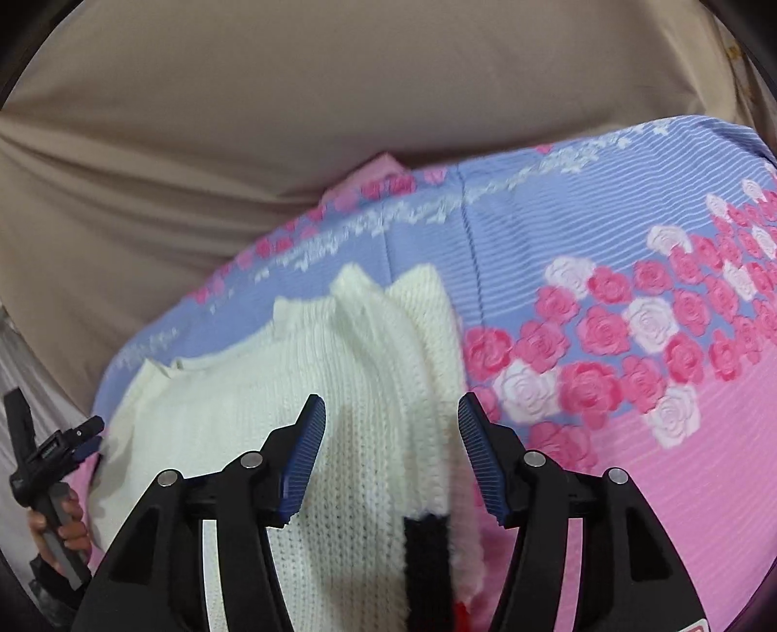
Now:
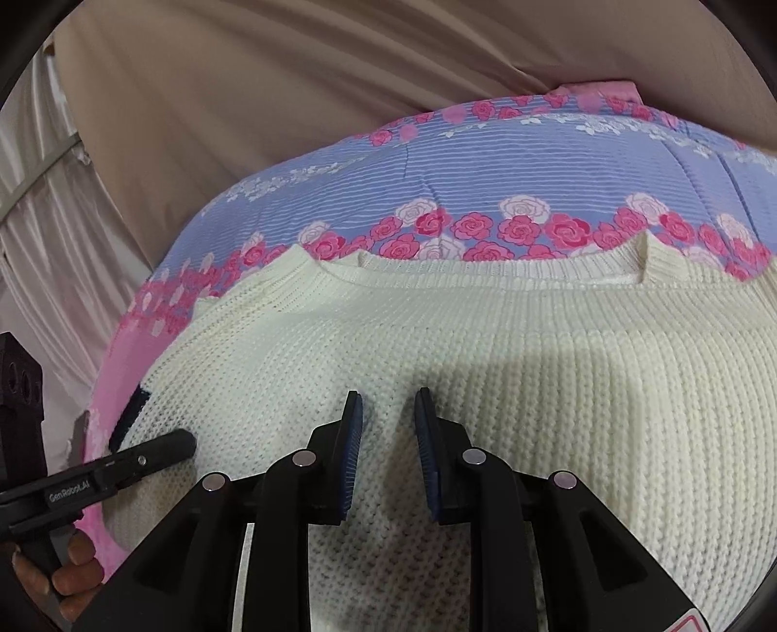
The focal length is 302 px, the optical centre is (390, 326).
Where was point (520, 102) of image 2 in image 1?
[290, 230]
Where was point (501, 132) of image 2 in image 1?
[241, 298]
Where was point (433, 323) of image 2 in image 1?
hidden
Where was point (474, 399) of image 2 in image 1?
hidden
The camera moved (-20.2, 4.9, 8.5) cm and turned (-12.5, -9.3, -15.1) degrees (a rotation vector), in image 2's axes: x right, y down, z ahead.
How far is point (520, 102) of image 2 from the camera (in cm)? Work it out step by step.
Match in image 1: (290, 230)
Lens distortion: too large to triangulate
Estimated depth ≈ 28.9 cm
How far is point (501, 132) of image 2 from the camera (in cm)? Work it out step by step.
Match in image 1: (241, 298)
Lens distortion: too large to triangulate
Estimated depth ≈ 23.1 cm
